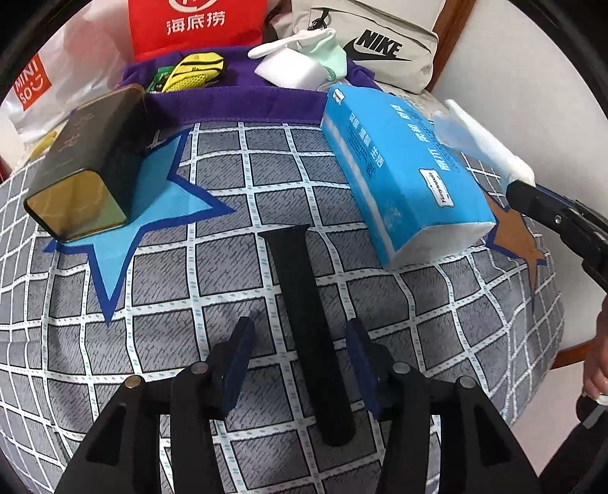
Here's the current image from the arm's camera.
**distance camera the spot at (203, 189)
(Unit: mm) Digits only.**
153

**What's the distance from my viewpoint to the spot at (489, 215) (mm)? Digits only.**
122

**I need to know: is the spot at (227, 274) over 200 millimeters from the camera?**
No.

